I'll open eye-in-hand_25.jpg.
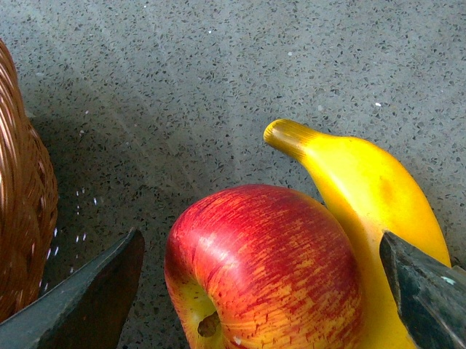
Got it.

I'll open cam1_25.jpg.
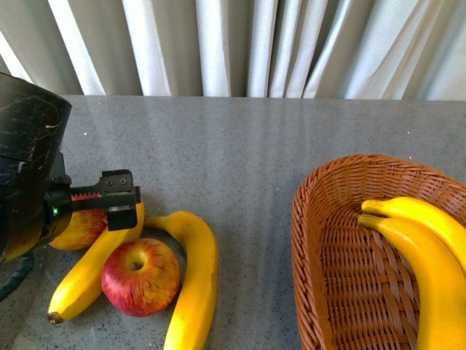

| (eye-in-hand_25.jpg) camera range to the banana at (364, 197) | 12.8cm. |
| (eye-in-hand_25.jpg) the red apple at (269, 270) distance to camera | 8.0cm. |
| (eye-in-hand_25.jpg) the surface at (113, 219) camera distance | 16.5cm. |
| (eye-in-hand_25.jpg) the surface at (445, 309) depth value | 7.1cm. |
